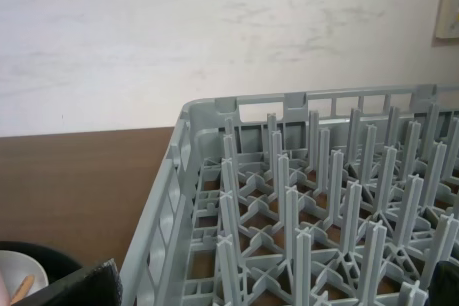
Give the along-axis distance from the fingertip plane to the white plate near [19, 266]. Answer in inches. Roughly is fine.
6 inches forward.
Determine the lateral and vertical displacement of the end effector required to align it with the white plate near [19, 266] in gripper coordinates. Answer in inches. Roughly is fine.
You'd move 9 inches to the left and 5 inches down.
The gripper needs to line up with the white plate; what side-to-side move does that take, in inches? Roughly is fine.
Around 9 inches to the left.
